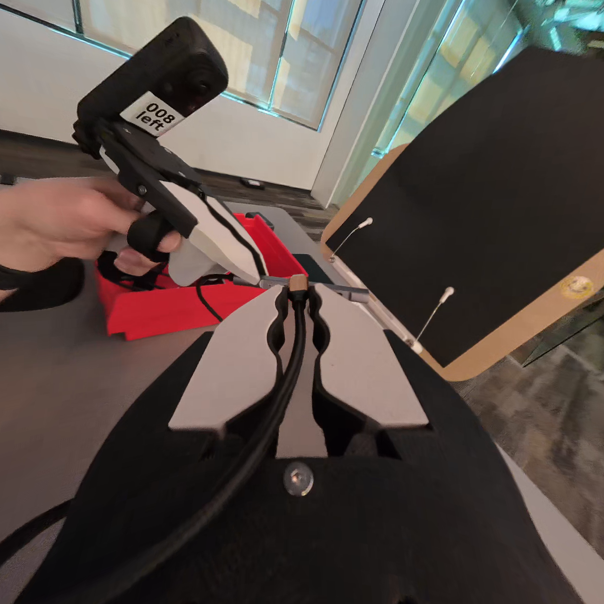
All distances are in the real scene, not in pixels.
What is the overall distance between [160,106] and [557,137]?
459 mm

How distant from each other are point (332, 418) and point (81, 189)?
0.221m

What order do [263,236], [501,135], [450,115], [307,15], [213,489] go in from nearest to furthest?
1. [213,489]
2. [501,135]
3. [450,115]
4. [263,236]
5. [307,15]

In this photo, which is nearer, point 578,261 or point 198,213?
point 198,213

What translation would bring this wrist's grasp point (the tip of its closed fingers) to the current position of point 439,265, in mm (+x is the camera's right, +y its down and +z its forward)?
(197, -45, 215)

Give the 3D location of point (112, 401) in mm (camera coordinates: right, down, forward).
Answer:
(-221, 116, 296)

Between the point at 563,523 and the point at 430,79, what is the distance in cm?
482.2

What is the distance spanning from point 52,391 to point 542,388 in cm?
296.0

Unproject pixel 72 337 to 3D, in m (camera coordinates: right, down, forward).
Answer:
(-0.301, 0.046, 0.331)

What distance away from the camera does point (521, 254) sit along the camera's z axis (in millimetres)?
310

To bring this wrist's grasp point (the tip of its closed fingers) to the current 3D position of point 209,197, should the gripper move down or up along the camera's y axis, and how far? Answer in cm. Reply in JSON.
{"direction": "up", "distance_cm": 8.6}

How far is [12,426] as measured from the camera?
0.250 m

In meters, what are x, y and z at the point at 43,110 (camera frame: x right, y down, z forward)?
(-1.925, -1.424, 1.886)

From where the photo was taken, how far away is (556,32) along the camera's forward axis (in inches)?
126.15

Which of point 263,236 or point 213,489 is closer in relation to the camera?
point 213,489

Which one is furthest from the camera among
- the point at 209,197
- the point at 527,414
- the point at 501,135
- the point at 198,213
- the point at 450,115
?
the point at 527,414

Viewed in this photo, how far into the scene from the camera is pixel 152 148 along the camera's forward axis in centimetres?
19.3

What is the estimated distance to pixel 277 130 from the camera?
2869 millimetres

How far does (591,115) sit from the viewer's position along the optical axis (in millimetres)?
317

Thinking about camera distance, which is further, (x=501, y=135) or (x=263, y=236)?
(x=263, y=236)

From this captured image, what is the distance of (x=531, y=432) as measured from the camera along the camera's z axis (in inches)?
64.87

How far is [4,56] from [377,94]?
3252 mm

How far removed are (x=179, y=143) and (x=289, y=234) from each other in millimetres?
2437

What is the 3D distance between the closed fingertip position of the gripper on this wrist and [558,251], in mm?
334

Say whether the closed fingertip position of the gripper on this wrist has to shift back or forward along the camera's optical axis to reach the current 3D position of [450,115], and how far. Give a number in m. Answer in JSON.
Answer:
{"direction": "forward", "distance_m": 0.252}

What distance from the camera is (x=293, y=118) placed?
2.926m

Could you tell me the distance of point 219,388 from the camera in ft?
0.241
